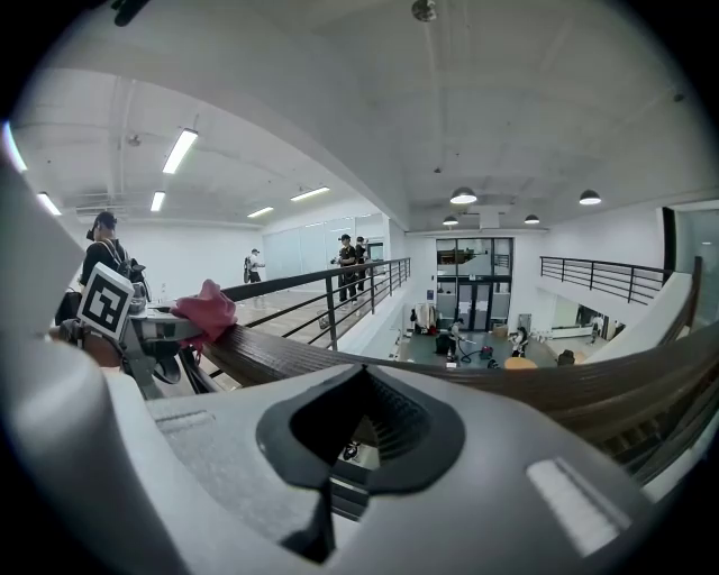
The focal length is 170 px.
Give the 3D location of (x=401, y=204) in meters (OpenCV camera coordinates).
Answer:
(1.081, -2.359, 4.745)

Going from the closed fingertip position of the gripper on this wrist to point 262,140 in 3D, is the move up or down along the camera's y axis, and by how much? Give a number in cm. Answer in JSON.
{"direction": "up", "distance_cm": 290.4}

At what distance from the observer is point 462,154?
3.12 metres

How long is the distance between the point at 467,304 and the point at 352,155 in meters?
7.61

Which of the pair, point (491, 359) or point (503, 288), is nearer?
point (491, 359)

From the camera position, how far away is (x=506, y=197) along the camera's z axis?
4.71 meters

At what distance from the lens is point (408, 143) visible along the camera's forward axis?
2.96 meters

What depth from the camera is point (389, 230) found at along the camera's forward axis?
4.48 metres

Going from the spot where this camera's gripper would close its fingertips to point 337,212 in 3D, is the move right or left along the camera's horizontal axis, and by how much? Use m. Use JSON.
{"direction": "left", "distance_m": 0.873}

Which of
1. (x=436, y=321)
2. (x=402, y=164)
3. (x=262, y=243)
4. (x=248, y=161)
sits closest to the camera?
(x=248, y=161)

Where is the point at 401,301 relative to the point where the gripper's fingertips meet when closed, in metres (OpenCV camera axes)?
(0.868, 0.374, 3.853)

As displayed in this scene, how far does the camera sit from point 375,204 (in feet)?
10.28

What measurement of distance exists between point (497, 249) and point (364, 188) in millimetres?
6990

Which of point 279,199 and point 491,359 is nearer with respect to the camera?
point 491,359

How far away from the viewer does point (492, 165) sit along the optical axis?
329.0 centimetres

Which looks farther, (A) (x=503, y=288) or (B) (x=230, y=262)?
(A) (x=503, y=288)

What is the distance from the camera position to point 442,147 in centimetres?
300.9

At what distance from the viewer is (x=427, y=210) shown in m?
6.59

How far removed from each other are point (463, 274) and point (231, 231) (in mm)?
9528

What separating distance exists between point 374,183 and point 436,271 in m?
5.55

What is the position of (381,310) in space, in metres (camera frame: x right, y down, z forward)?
(0.289, 0.488, 3.031)

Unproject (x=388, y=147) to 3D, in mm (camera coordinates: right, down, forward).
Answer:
(500, -3012, 3143)

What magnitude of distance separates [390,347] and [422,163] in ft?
15.37

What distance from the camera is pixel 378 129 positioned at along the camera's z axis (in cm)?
254.6

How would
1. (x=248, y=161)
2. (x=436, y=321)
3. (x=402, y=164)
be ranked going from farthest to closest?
(x=436, y=321)
(x=402, y=164)
(x=248, y=161)

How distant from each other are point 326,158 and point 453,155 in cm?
355.4

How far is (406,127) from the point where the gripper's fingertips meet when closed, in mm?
3938
